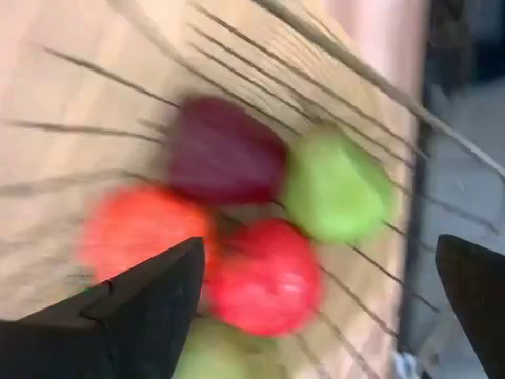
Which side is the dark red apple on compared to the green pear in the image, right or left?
left
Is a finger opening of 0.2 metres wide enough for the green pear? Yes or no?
Yes
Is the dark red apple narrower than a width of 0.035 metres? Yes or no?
No
